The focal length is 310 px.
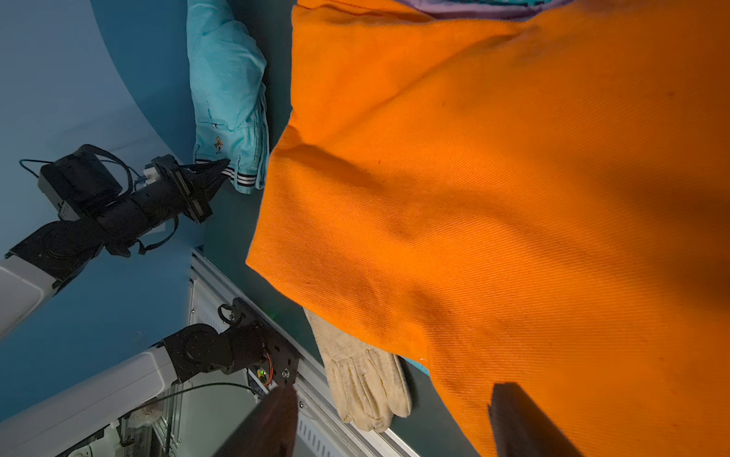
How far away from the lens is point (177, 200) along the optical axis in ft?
1.664

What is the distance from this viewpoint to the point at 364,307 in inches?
8.93

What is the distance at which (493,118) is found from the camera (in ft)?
0.566

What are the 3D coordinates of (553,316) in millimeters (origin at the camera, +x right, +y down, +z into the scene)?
(96, 42, 152)

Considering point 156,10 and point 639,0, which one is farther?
point 156,10

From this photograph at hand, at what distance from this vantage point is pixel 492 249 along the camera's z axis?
0.553 feet

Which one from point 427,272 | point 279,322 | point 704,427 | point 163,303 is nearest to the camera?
point 704,427

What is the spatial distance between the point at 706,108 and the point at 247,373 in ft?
2.242

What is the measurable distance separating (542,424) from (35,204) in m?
0.759

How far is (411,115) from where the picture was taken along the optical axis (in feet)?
0.697

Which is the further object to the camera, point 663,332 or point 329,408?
point 329,408

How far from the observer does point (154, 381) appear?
0.439 meters

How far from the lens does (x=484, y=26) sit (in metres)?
0.193

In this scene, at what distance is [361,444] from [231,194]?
1.532ft

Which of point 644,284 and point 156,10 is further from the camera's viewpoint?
point 156,10

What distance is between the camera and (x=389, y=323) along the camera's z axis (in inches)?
8.48

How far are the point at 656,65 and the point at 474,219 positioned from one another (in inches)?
3.94

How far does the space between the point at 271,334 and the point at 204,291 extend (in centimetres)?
28.4

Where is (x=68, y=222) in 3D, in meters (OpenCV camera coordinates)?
(-0.375, -0.006, 0.421)

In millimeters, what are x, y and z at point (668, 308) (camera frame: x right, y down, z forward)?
(130, 32, 125)

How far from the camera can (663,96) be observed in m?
0.130

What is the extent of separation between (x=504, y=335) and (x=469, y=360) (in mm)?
25

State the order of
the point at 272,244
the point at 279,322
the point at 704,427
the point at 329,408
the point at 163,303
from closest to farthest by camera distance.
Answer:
the point at 704,427, the point at 272,244, the point at 329,408, the point at 279,322, the point at 163,303
